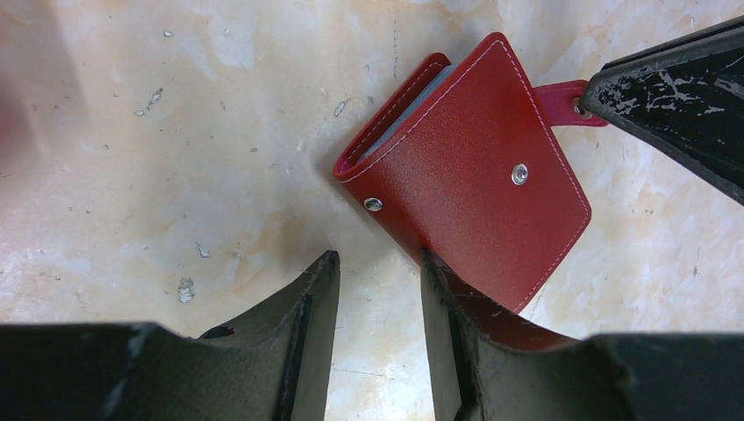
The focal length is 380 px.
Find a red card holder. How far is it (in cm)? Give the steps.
Location: (442, 184)
Edges: (411, 256), (549, 87)
Span in pixels = sqrt((549 - 411)^2 + (256 - 87)^2) = 218 px
Actual span: about 8.6 cm
Distance = focal length * actual span / span in pixels = 380 * 8.6 / 218 = 15.0 cm
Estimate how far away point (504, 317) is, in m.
0.084
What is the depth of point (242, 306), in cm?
14.3
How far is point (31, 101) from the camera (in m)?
0.107
